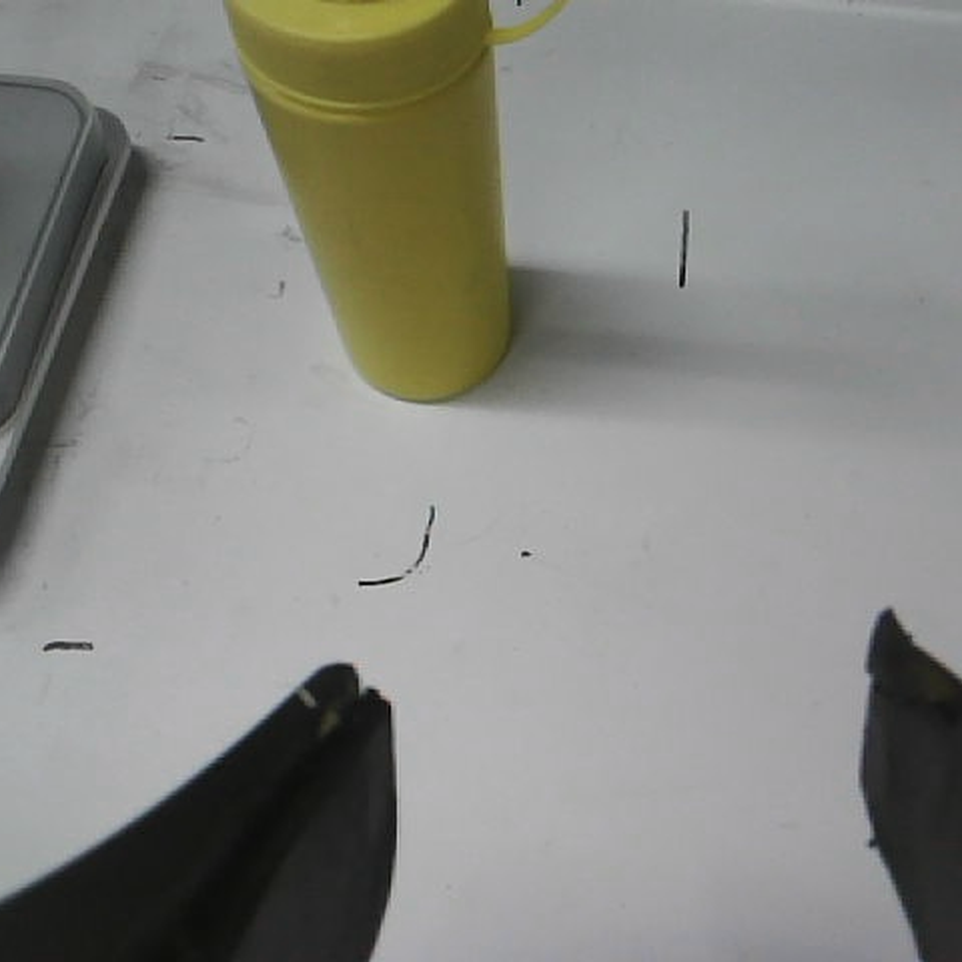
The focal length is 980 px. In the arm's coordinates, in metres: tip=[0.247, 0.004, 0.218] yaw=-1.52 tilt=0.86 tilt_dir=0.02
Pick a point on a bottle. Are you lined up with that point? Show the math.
Bottle: pixel (371, 89)
Going straight down, the gripper lands at: (607, 891)
Gap right in the picture ≈ -0.055 m
Gap up in the picture ≈ 0.157 m
Picture right, in the arm's axes = (cos(yaw), sin(yaw)) = (cos(-1.52), sin(-1.52)) = (0.051, -0.999)
Picture up, in the arm's axes = (-sin(yaw), cos(yaw)) = (0.999, 0.051)
Move = gap right · picture right + gap up · picture up = -0.055 · (0.051, -0.999) + 0.157 · (0.999, 0.051) = (0.154, 0.063) m
Target = tip + move = (0.247, 0.004) + (0.154, 0.063) = (0.401, 0.067) m
Distance to move = √(0.154² + 0.063²) = 0.166 m
Lined up (within 0.02 m)? 0.166 ≥ 0.02, so no
